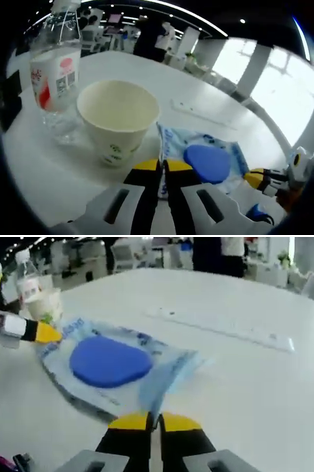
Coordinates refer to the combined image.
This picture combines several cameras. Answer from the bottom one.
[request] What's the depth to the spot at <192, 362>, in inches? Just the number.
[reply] 6.7
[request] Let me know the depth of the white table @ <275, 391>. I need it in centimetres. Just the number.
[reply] 14.4
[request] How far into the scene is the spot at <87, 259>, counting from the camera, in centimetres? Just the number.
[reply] 401.1
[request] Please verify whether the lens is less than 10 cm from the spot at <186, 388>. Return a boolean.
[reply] false
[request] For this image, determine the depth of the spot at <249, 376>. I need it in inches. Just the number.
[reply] 6.5
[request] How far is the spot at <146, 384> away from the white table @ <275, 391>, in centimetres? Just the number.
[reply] 14.1
